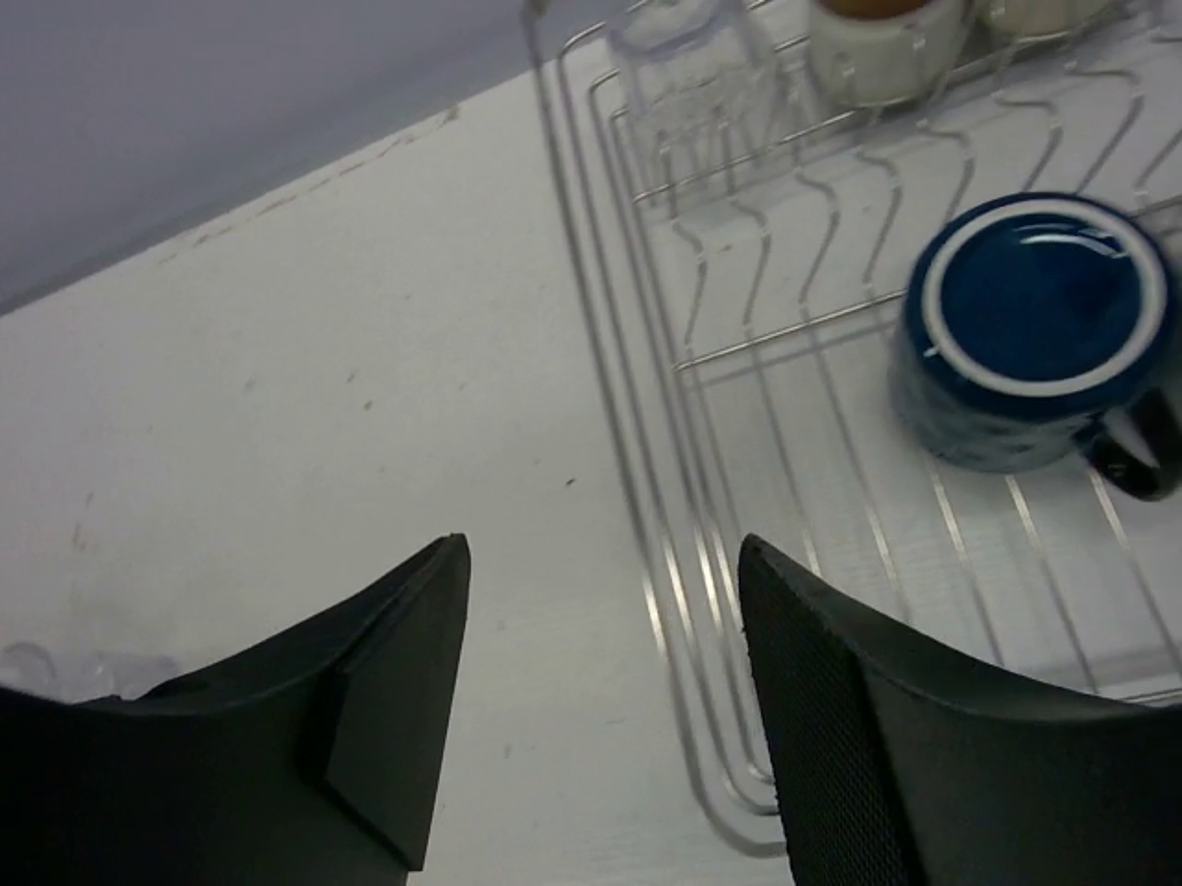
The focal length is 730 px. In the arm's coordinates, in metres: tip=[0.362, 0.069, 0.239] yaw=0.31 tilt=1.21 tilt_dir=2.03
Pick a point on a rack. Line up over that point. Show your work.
Rack: at (628, 480)
Where the gripper would land: (775, 622)
Gap right in the image ≈ -0.072 m
Gap up in the image ≈ 0.077 m
Image right, in the arm's axes = (cos(yaw), sin(yaw)) = (cos(0.31), sin(0.31)) = (0.952, 0.305)
Image up, in the arm's axes = (-sin(yaw), cos(yaw)) = (-0.305, 0.952)
Move = gap right * image right + gap up * image up = -0.072 * (0.952, 0.305) + 0.077 * (-0.305, 0.952) = (-0.092, 0.051) m
Goal = tip + move = (0.362, 0.069) + (-0.092, 0.051) = (0.270, 0.120) m
Distance to move = sqrt((-0.092)^2 + 0.051^2) = 0.105 m
Lined up before the move (within 0.02 m)? 0.105 >= 0.02, so no
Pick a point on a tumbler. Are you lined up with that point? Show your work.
Tumbler: at (675, 74)
Where the gripper would land: (775, 622)
Gap right in the image ≈ -0.012 m
Gap up in the image ≈ 0.239 m
Image right, in the arm's axes = (cos(yaw), sin(yaw)) = (cos(0.31), sin(0.31)) = (0.952, 0.305)
Image up, in the arm's axes = (-sin(yaw), cos(yaw)) = (-0.305, 0.952)
Move = gap right * image right + gap up * image up = -0.012 * (0.952, 0.305) + 0.239 * (-0.305, 0.952) = (-0.084, 0.224) m
Goal = tip + move = (0.362, 0.069) + (-0.084, 0.224) = (0.278, 0.293) m
Distance to move = sqrt((-0.084)^2 + 0.224^2) = 0.239 m
Lined up (within 0.02 m)? 0.239 >= 0.02, so no
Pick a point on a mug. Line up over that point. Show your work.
Mug: at (1035, 333)
Where the gripper would land: (775, 622)
Gap right in the image ≈ 0.108 m
Gap up in the image ≈ 0.082 m
Image right, in the arm's axes = (cos(yaw), sin(yaw)) = (cos(0.31), sin(0.31)) = (0.952, 0.305)
Image up, in the arm's axes = (-sin(yaw), cos(yaw)) = (-0.305, 0.952)
Move = gap right * image right + gap up * image up = 0.108 * (0.952, 0.305) + 0.082 * (-0.305, 0.952) = (0.078, 0.111) m
Goal = tip + move = (0.362, 0.069) + (0.078, 0.111) = (0.440, 0.180) m
Distance to move = sqrt(0.078^2 + 0.111^2) = 0.136 m
Lined up before the move (within 0.02 m)? 0.136 >= 0.02, so no
